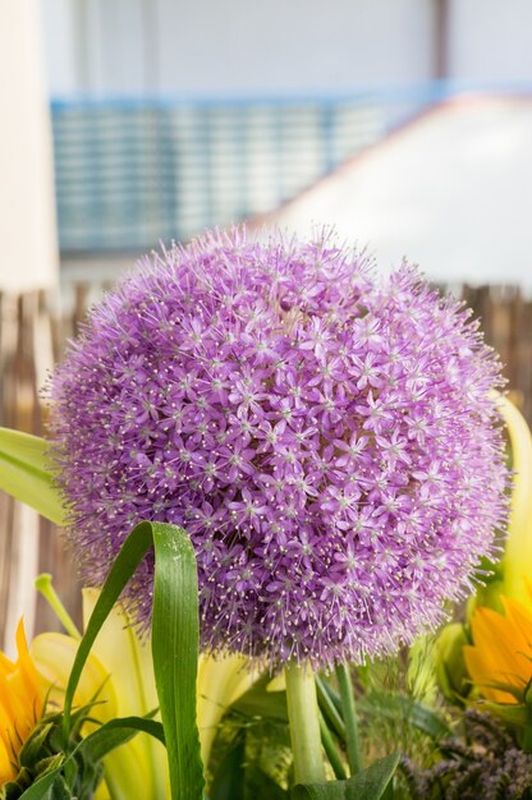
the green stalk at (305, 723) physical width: 0.4 inches
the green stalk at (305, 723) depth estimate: 23.7 inches
